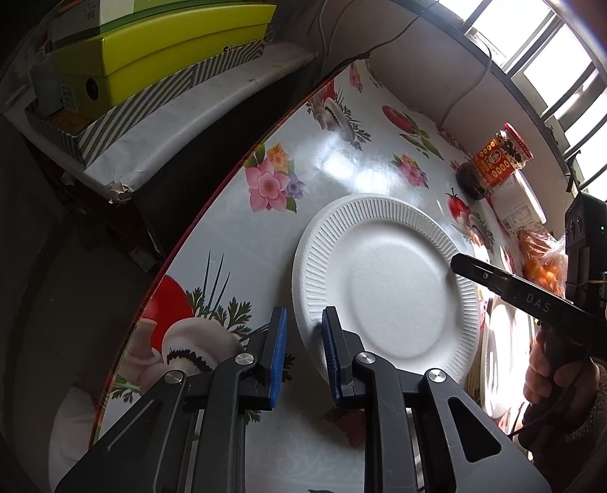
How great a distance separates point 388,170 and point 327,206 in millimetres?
115

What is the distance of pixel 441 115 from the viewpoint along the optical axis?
37.9 cm

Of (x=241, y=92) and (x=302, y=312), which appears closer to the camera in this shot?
(x=302, y=312)

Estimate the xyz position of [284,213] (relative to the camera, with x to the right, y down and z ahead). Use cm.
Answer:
(-1.2, -2.9, 16.2)

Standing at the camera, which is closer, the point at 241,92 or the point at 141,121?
the point at 141,121

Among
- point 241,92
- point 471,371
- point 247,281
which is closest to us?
point 247,281

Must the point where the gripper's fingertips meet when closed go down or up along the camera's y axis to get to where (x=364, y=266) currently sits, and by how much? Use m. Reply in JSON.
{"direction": "up", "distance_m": 0.026}

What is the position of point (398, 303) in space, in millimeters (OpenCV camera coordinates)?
(71, 36, 160)

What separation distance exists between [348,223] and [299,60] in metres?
0.368

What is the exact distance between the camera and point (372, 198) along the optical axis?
0.176m

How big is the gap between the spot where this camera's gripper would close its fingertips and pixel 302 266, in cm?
2.9

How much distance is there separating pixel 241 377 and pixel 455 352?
17.0 cm

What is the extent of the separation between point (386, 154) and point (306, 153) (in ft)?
0.371

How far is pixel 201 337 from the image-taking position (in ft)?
0.376

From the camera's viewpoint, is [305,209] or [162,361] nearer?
[162,361]

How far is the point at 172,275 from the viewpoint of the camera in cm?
10.9

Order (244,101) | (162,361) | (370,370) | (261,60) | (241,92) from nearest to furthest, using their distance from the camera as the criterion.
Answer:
(370,370) < (162,361) < (241,92) < (244,101) < (261,60)

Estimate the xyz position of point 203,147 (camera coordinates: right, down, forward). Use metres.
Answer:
(-0.113, -0.123, 0.230)

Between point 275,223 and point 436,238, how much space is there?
0.144 meters

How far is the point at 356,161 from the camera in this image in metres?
0.215

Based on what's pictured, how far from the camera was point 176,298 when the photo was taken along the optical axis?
0.363 feet

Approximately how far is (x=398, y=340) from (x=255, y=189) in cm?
14.4

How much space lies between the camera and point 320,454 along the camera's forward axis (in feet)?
0.351

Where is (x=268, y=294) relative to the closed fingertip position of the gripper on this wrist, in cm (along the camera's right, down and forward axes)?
(-2.0, -1.1, 0.8)

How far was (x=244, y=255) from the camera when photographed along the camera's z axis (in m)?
0.140

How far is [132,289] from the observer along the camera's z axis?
60.2 cm

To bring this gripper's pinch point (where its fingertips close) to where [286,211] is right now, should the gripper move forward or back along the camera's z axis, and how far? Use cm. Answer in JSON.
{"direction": "forward", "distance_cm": 3.3}
